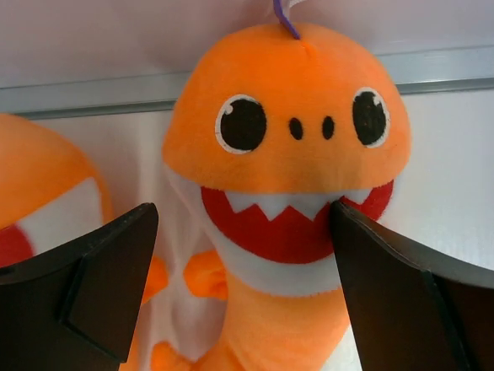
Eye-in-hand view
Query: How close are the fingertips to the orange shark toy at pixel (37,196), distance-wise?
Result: 0.093 m
